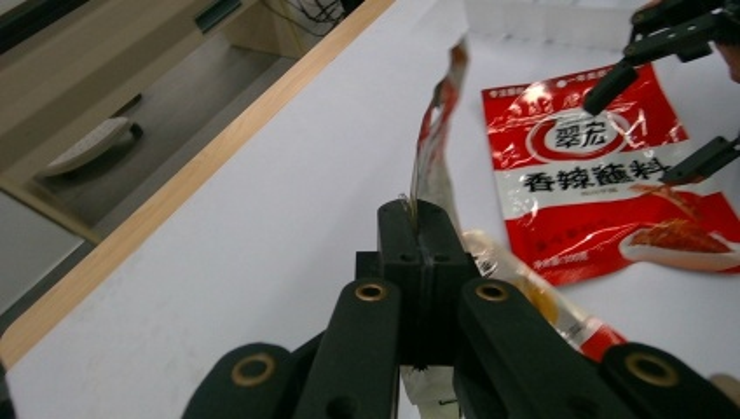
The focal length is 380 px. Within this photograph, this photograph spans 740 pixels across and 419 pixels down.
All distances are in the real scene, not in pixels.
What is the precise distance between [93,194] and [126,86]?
0.56m

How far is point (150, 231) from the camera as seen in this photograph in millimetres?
442

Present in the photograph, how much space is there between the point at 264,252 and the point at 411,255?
0.31 m

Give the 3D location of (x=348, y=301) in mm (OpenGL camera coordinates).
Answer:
(-4, -17, -70)

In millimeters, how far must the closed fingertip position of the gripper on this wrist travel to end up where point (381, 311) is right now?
48

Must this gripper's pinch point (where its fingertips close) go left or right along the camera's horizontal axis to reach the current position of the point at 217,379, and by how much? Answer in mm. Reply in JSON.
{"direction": "left", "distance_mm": 32}

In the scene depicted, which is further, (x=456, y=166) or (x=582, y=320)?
(x=456, y=166)

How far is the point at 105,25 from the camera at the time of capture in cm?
116.5

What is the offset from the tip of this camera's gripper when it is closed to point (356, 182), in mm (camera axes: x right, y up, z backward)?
(-24, 36, -282)

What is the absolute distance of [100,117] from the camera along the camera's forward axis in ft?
4.08

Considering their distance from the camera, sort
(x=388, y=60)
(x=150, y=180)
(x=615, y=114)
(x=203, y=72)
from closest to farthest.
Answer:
(x=615, y=114) → (x=388, y=60) → (x=150, y=180) → (x=203, y=72)

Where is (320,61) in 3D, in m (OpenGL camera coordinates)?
(-0.079, 0.231, -0.592)

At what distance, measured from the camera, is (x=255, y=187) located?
431mm

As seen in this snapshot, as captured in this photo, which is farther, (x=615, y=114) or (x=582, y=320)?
(x=615, y=114)

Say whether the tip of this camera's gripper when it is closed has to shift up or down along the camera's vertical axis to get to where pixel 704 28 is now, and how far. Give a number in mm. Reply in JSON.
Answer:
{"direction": "up", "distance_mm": 119}

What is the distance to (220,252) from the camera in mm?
387

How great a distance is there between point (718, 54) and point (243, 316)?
0.52m

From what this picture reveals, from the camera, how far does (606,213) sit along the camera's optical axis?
282 millimetres

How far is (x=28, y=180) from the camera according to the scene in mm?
1185

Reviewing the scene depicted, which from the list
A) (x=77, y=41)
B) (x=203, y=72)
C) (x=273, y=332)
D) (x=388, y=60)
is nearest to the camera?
(x=273, y=332)

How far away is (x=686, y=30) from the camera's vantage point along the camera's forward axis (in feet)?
0.79

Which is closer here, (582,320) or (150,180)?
(582,320)

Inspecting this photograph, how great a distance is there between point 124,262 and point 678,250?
507 millimetres

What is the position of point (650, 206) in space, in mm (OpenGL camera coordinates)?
(204, 2, -274)

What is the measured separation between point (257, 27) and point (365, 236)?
1754mm

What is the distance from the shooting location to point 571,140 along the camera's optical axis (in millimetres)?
349

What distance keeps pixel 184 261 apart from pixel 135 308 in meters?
0.06
